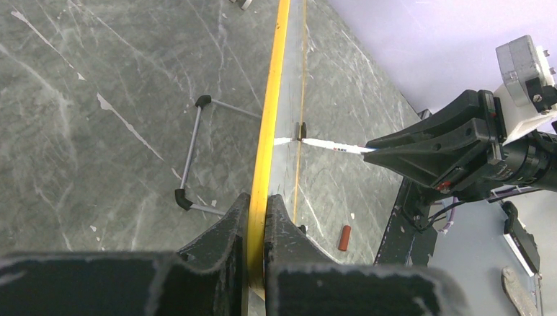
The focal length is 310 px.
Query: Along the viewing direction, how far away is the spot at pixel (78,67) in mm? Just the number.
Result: 327
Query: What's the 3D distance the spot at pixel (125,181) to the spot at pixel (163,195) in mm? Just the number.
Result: 41
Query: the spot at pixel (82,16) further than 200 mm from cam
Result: yes
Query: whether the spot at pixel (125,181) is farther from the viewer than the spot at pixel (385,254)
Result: no
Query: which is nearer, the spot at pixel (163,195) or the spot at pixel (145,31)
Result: spot at pixel (163,195)
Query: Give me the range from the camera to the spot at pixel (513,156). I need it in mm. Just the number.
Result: 293
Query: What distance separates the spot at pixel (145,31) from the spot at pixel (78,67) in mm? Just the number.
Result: 106
